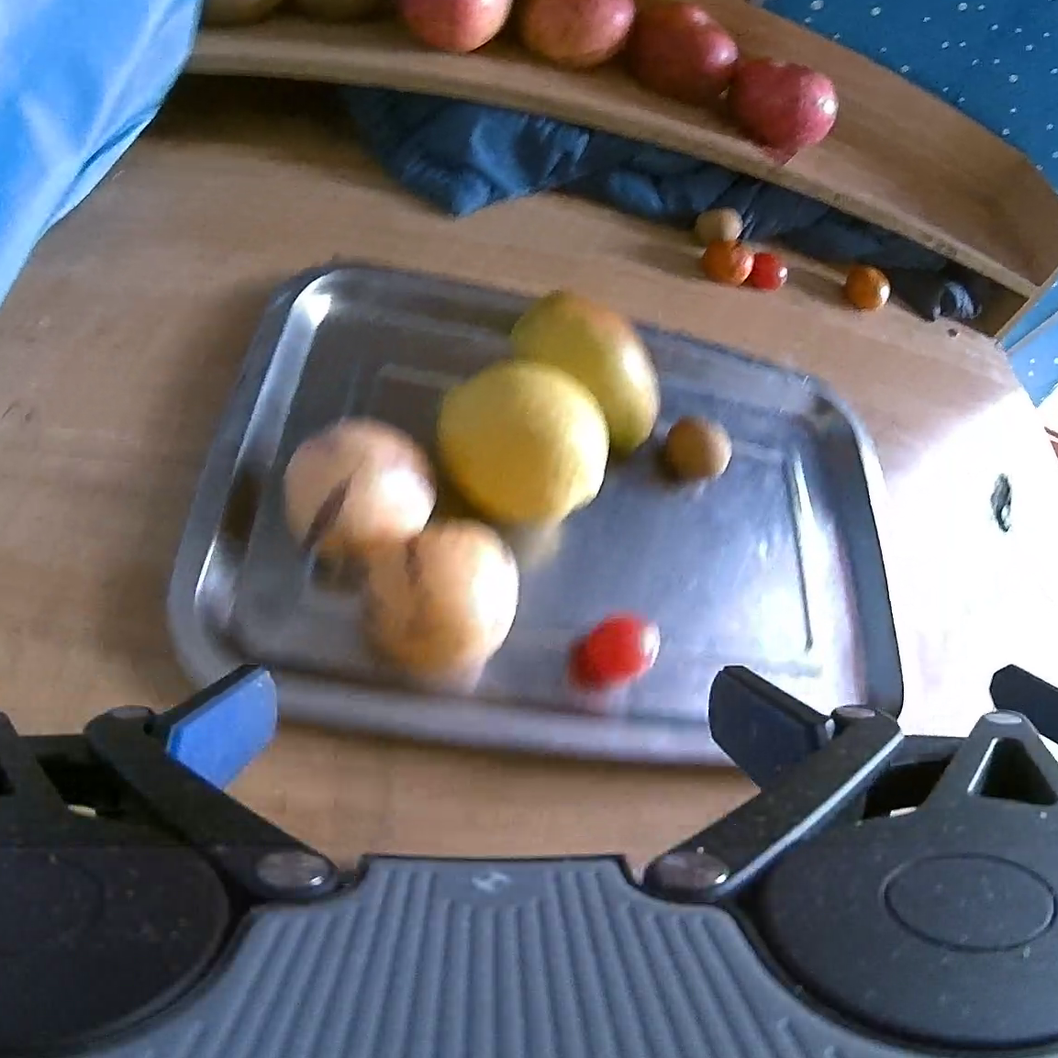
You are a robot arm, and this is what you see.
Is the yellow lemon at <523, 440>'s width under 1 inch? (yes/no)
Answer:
no
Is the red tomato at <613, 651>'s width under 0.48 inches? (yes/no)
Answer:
no
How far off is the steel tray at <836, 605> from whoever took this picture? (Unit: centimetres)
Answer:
28.4
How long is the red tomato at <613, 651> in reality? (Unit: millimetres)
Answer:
37
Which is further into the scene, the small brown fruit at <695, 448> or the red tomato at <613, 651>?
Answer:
small brown fruit
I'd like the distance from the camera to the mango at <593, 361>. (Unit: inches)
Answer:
10.2
